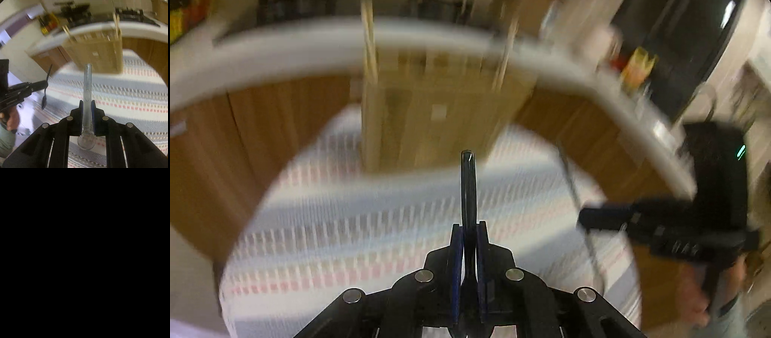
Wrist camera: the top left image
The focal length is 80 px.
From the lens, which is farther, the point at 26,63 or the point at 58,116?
the point at 26,63

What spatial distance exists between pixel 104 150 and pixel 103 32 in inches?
14.02

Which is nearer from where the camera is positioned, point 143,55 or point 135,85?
point 135,85

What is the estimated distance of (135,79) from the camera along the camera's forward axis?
0.758 feet

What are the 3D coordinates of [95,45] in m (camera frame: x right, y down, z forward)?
(0.031, -0.101, 0.192)

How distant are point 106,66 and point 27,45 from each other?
2.639ft

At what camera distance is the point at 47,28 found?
64.6 centimetres

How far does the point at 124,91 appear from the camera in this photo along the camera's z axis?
23.0 cm

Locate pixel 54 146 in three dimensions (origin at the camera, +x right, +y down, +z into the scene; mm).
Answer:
(-23, 48, 44)

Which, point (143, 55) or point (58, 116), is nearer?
point (58, 116)

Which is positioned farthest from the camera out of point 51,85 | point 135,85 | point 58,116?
point 51,85

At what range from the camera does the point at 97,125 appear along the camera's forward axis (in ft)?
0.23

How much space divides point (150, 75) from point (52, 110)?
40.5 cm

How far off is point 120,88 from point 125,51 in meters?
0.20

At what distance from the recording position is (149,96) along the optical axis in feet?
0.60

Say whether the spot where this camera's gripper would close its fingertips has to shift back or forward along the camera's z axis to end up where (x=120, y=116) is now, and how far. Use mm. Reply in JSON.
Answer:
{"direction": "forward", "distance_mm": 68}

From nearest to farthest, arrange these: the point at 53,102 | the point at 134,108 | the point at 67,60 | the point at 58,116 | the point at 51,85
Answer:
the point at 134,108 < the point at 58,116 < the point at 53,102 < the point at 51,85 < the point at 67,60

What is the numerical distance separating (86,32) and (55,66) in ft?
1.83

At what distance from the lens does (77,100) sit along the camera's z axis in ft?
0.93

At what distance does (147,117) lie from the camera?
0.521 ft

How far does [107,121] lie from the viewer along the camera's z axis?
0.07 m

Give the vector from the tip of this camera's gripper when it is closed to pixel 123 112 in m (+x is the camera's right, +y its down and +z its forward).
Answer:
(0.106, 0.048, 0.070)

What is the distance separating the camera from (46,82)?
0.18 metres

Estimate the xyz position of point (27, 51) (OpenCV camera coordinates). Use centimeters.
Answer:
(-56.2, -31.7, 59.2)

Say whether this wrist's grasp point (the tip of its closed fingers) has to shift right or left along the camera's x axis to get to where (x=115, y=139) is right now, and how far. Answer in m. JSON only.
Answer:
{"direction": "right", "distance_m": 0.018}

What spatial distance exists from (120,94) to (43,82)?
0.741ft

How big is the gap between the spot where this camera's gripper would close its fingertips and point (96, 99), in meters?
0.13
